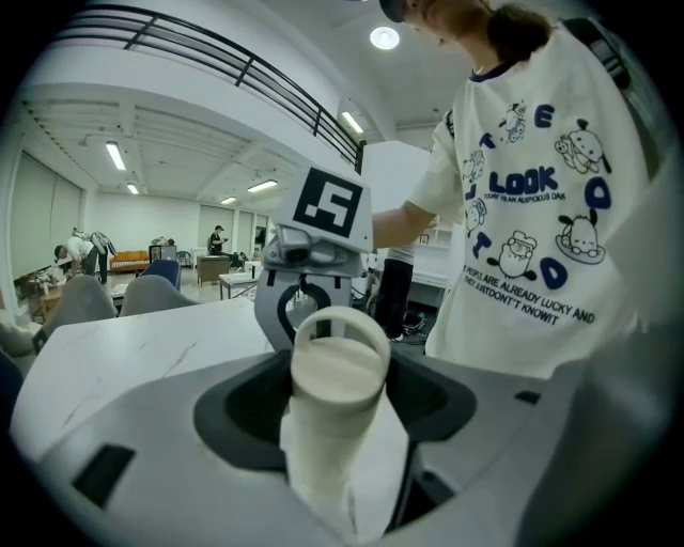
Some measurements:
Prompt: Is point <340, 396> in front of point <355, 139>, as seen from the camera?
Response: Yes

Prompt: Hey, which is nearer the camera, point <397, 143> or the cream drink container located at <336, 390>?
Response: The cream drink container located at <336, 390>

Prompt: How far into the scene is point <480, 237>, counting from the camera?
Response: Approximately 16.5 cm

